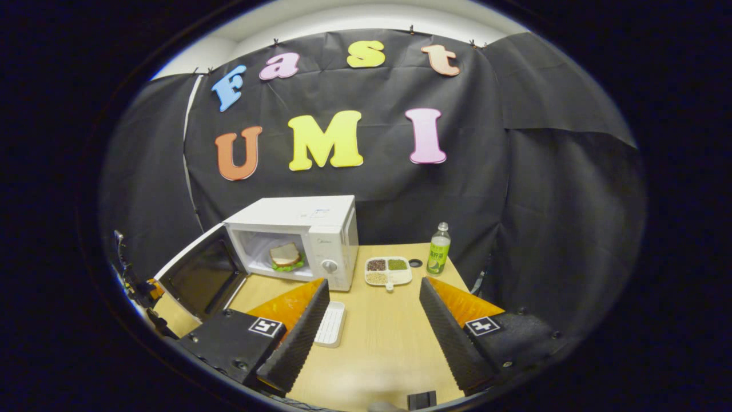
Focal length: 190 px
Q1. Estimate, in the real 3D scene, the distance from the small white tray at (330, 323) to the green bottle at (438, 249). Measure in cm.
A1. 38.7 centimeters.

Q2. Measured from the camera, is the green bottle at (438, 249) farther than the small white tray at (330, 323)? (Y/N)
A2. Y.

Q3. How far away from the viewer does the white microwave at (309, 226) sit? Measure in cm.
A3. 45.0 centimeters.

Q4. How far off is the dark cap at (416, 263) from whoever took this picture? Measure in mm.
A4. 636 millimeters.

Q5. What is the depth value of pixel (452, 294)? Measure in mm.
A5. 106 millimeters.

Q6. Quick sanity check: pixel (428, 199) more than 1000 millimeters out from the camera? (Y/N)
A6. N.

